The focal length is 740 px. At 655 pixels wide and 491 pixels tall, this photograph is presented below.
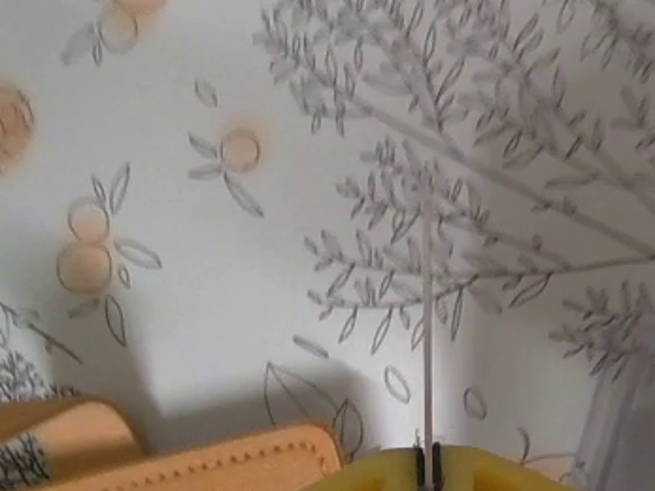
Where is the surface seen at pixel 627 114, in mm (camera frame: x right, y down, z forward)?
(57, -25, 134)

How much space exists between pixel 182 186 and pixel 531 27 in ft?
0.258

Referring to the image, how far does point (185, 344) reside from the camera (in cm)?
15.9

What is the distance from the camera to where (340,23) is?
150mm

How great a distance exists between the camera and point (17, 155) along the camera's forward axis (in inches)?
6.66

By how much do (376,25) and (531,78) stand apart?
0.109ft

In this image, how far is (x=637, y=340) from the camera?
0.440ft

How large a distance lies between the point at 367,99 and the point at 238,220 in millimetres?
36

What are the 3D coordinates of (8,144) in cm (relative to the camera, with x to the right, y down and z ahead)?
(-7.0, -2.3, 17.0)

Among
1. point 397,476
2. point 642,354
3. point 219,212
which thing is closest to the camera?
point 397,476

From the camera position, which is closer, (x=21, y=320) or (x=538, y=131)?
(x=538, y=131)

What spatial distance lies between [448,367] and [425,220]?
0.029m

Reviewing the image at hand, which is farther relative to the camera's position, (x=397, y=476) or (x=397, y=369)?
(x=397, y=369)

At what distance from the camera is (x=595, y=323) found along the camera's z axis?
136 millimetres

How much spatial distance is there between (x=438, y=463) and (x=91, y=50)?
4.81 inches

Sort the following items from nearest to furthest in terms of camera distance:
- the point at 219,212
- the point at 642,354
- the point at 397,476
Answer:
the point at 397,476 → the point at 642,354 → the point at 219,212

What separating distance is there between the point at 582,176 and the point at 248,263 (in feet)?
0.228

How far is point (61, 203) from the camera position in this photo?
166 mm

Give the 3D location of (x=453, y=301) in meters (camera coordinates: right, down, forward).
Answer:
(0.025, 0.011, 0.144)

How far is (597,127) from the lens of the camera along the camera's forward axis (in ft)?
0.446

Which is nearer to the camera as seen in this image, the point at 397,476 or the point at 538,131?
the point at 397,476

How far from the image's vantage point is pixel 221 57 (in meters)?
0.156

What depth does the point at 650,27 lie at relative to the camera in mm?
133
